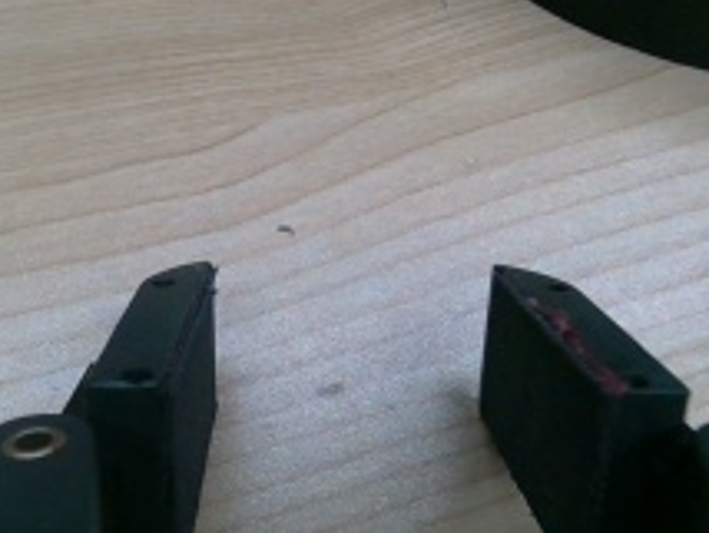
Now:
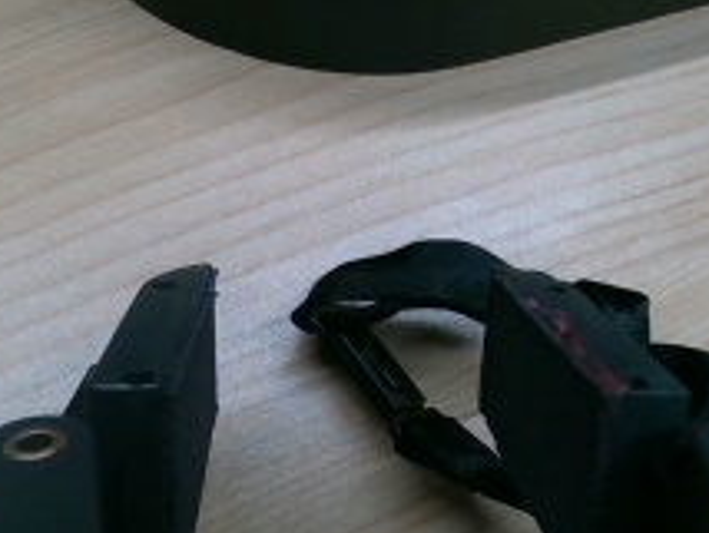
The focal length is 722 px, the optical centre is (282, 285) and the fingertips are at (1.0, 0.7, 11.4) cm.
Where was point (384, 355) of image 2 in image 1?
out of view
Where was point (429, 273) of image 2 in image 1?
out of view
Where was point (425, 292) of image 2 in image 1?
out of view
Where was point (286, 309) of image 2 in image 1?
out of view
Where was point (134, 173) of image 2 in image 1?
[554, 166]
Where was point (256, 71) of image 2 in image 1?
[662, 71]
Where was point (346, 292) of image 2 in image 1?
out of view
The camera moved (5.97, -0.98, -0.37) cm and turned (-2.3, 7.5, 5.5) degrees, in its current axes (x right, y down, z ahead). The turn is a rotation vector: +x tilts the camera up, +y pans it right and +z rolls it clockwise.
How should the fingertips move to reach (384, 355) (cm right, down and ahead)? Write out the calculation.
Same point in image 1: out of view, so can't triangulate
Depth ≈ 12.2 cm
Right of the camera = (x - centre x) × depth / focal length = (384 - 282) × 12.2 / 722 = 1.7 cm
Down from the camera = (y - centre y) × depth / focal length = (355 - 285) × 12.2 / 722 = 1.2 cm
From the fingertips = (right, down, depth) - fingertips = (1.7, 1.2, 12.2) - (1.0, 0.7, 11.4) = (0.7, 0.5, 0.8) cm
Between the fingers? maybe
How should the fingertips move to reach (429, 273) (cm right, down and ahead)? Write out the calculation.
Same point in image 1: out of view, so can't triangulate
Depth ≈ 12.2 cm
Right of the camera = (x - centre x) × depth / focal length = (429 - 282) × 12.2 / 722 = 2.5 cm
Down from the camera = (y - centre y) × depth / focal length = (273 - 285) × 12.2 / 722 = -0.2 cm
From the fingertips = (right, down, depth) - fingertips = (2.5, -0.2, 12.2) - (1.0, 0.7, 11.4) = (1.5, -0.9, 0.8) cm
Between the fingers? maybe
